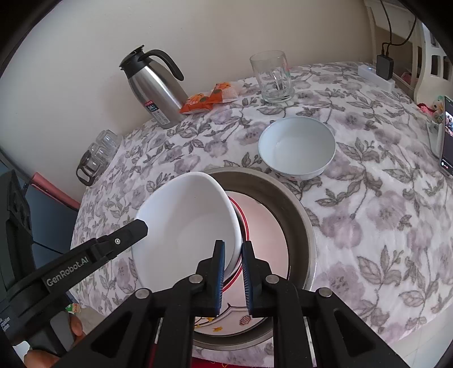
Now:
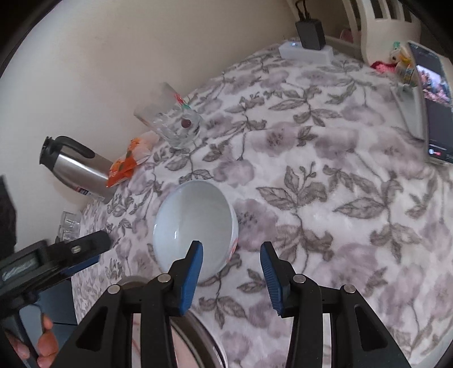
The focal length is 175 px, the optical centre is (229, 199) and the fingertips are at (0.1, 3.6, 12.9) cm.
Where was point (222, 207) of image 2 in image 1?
[328, 139]
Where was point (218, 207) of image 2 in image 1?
[324, 139]
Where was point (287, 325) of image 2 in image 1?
[350, 238]
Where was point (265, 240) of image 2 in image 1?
[341, 172]
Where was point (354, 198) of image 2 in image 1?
[394, 168]
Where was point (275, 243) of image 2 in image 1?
[348, 176]
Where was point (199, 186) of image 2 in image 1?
[310, 122]
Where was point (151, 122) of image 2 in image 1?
[258, 74]
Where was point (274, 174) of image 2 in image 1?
[348, 139]
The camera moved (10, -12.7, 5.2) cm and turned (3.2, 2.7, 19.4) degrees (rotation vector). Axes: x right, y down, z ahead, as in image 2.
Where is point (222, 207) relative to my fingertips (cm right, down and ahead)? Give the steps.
Match in image 1: (328, 139)
Lens distortion: too large to triangulate
Estimated depth ≈ 18.6 cm
Right of the camera = (x − centre x) × depth / focal length = (222 − 229) × 18.6 / 175 = -0.7 cm
Down from the camera = (y − centre y) × depth / focal length = (207 − 199) × 18.6 / 175 = 0.9 cm
Offset = (right, down, depth) − fingertips = (-0.7, 0.9, 18.6) − (0.1, 3.6, 12.9) = (-0.8, -2.7, 5.7) cm
If I closed now, would that point be between the fingertips? no
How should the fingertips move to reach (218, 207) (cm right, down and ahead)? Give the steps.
Match in image 1: (324, 139)
Lens distortion: too large to triangulate
Estimated depth ≈ 19.4 cm
Right of the camera = (x − centre x) × depth / focal length = (218 − 229) × 19.4 / 175 = -1.2 cm
Down from the camera = (y − centre y) × depth / focal length = (207 − 199) × 19.4 / 175 = 0.9 cm
Offset = (right, down, depth) − fingertips = (-1.2, 0.9, 19.4) − (0.1, 3.6, 12.9) = (-1.3, -2.7, 6.5) cm
If I closed now, would that point be between the fingertips? no
